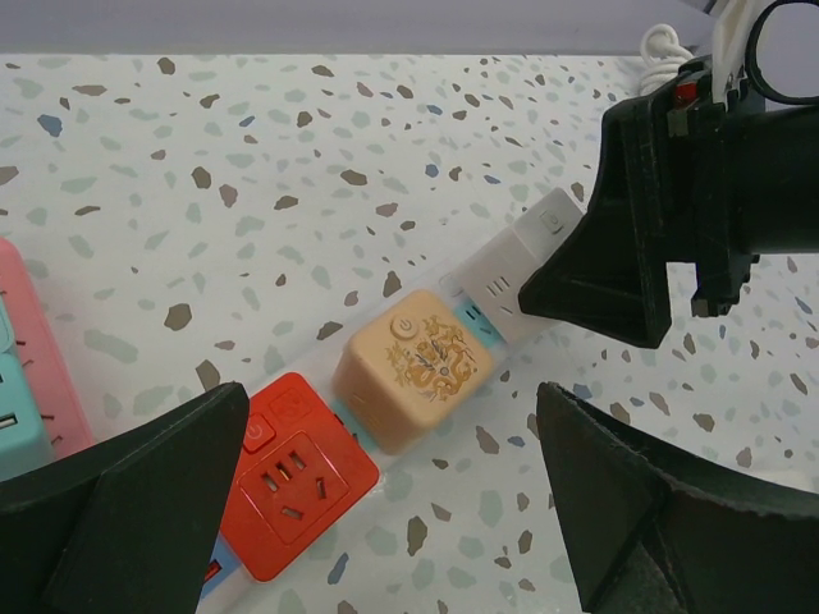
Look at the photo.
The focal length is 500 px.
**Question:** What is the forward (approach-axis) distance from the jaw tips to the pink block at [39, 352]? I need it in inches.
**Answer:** About 2.6 inches along the axis.

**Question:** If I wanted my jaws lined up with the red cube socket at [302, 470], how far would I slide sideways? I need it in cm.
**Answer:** For the red cube socket at [302, 470]: 3.6 centimetres left.

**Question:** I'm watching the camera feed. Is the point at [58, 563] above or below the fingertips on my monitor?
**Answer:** The point at [58, 563] appears below the fingertips in the image.

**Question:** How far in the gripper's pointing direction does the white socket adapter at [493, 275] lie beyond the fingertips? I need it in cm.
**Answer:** Still 11.8 centimetres.

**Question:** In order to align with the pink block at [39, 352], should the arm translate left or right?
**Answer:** I'm going with left.

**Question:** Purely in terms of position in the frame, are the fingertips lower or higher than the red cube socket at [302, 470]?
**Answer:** In the frame, the fingertips appear higher than the red cube socket at [302, 470].

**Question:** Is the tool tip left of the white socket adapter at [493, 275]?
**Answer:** yes

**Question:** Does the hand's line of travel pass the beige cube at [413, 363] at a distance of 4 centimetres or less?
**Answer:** no

